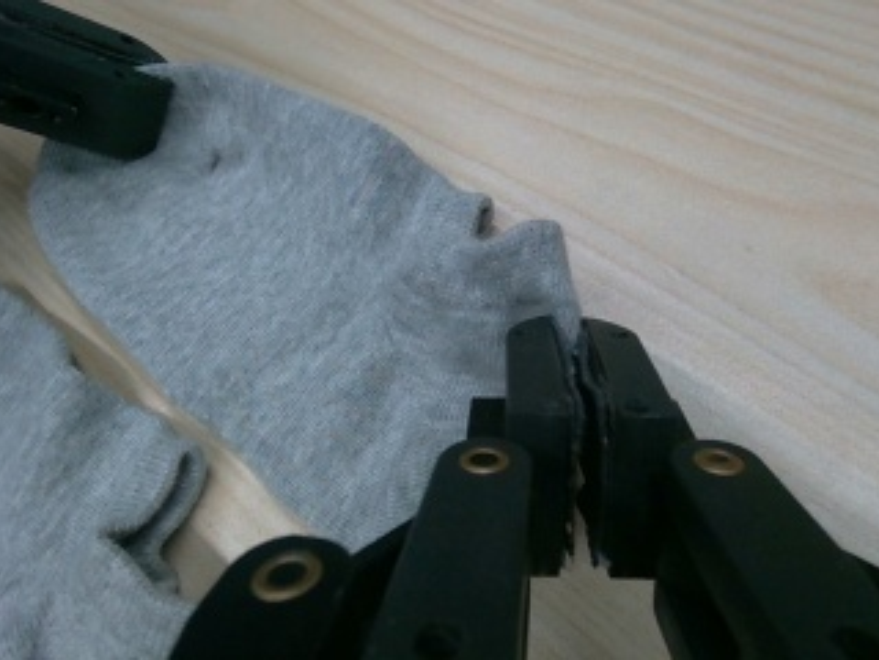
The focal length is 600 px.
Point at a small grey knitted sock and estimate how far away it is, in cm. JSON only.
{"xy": [292, 268], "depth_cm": 13.8}
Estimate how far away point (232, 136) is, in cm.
16.0
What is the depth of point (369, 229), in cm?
13.6
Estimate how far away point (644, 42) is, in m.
0.17
